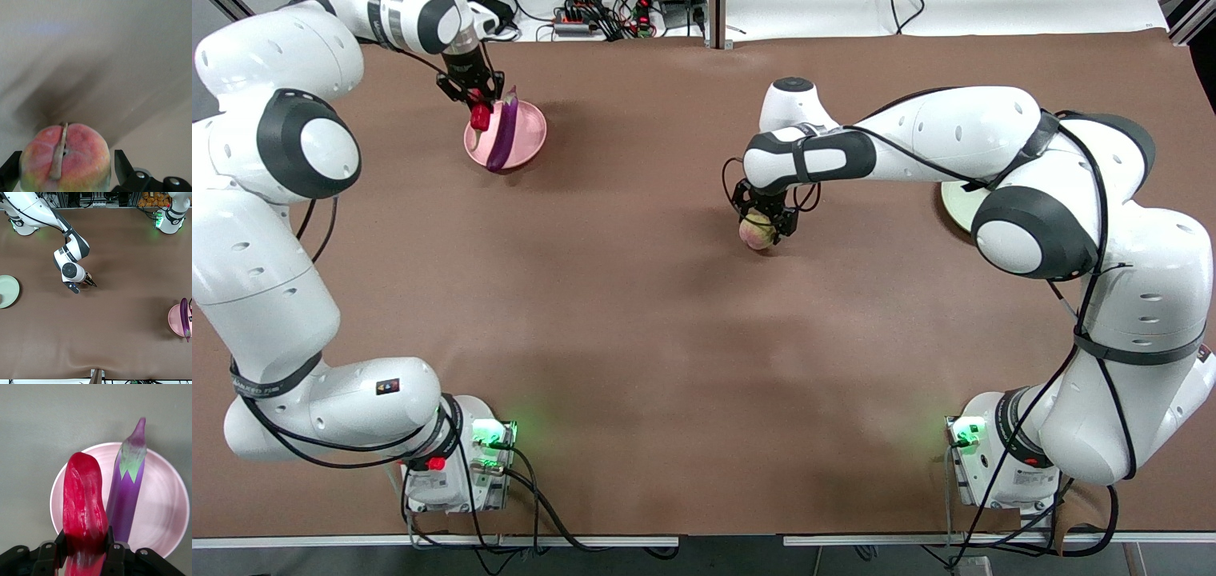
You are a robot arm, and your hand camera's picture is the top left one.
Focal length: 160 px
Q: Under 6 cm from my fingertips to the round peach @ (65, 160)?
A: yes
